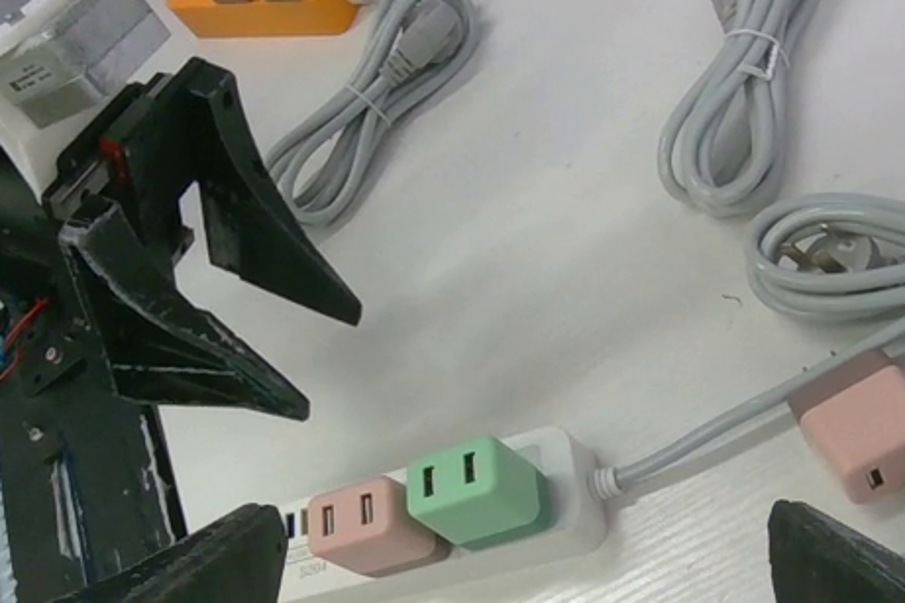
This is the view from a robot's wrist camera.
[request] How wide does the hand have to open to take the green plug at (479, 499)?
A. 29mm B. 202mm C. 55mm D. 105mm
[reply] C.
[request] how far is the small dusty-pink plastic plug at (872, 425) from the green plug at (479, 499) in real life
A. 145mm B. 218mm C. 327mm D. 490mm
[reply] A.
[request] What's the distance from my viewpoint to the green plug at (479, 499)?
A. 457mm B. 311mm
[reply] B.
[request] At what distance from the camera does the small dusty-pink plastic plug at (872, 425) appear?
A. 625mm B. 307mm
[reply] B.
